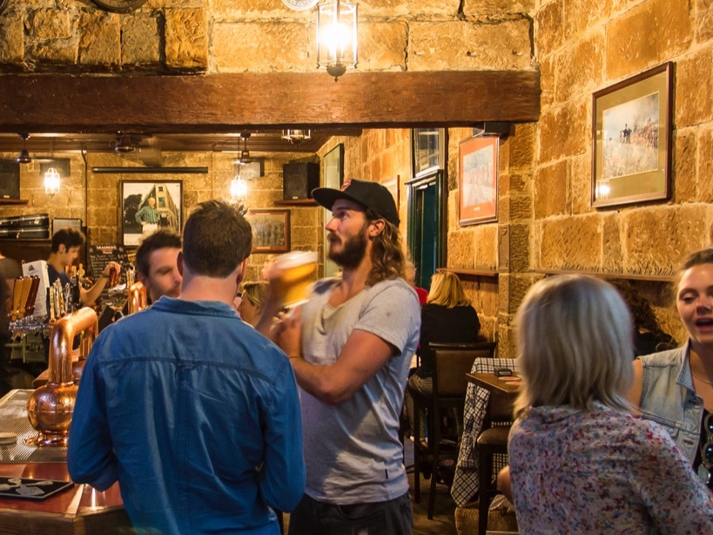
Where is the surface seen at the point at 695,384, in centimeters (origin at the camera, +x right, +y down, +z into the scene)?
(86, 30, 247)

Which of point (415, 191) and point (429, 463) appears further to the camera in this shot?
point (415, 191)

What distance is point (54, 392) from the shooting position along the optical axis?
2.77 meters

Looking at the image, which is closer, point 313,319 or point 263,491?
point 263,491

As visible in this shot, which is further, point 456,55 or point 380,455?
point 456,55

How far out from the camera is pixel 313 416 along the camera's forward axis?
100 inches

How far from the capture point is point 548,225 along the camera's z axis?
580 centimetres

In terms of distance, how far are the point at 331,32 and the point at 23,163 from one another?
6.97m

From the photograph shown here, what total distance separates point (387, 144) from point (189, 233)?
8.33 meters

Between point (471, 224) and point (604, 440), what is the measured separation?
565 centimetres

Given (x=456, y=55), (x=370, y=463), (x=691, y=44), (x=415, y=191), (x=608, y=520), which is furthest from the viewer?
(x=415, y=191)

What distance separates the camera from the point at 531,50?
237 inches

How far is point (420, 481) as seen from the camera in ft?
20.8

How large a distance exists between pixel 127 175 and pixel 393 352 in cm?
1145

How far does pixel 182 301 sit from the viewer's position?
203cm

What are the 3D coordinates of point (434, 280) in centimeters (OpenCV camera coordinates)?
(55, 9, 682)

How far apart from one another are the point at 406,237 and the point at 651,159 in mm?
5246

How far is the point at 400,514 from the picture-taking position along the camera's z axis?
2565 mm

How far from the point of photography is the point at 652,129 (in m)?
4.47

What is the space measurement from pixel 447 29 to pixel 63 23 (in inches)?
93.8

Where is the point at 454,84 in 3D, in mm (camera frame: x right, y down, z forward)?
(594, -1135, 5883)

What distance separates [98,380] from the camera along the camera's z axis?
196cm

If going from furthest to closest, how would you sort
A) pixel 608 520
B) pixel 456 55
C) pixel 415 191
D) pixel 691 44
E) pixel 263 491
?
pixel 415 191, pixel 456 55, pixel 691 44, pixel 263 491, pixel 608 520
